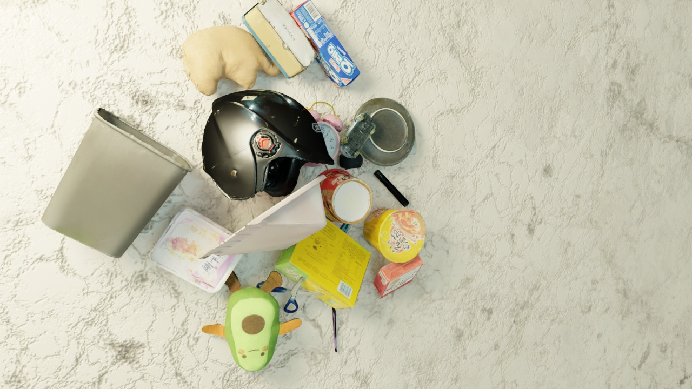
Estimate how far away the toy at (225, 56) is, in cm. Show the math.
Edge pixels: (185, 71), (280, 72)
Physical size across the line of sight ≈ 20.5 cm
Size in pixels = √((280 - 185)² + (72 - 71)²) = 95 px
Focal length ≈ 500 px
Depth = focal length · physical size / size in pixels = 500 · 20.5 / 95 = 107.9 cm
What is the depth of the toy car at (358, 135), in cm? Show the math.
Edge pixels: (370, 116), (344, 156)
Physical size across the line of sight ≈ 11.6 cm
Size in pixels = √((370 - 344)² + (156 - 116)²) = 48 px
Depth = focal length · physical size / size in pixels = 500 · 11.6 / 48 = 120.8 cm
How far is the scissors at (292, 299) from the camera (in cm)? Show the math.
Edge pixels: (256, 284), (301, 284)
Physical size across the line of sight ≈ 10.7 cm
Size in pixels = 301 - 256 = 45 px
Depth = focal length · physical size / size in pixels = 500 · 10.7 / 45 = 118.9 cm
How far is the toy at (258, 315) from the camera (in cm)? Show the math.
Edge pixels: (281, 278), (227, 342)
Physical size across the line of sight ≈ 19.3 cm
Size in pixels = √((281 - 227)² + (342 - 278)²) = 84 px
Depth = focal length · physical size / size in pixels = 500 · 19.3 / 84 = 114.9 cm
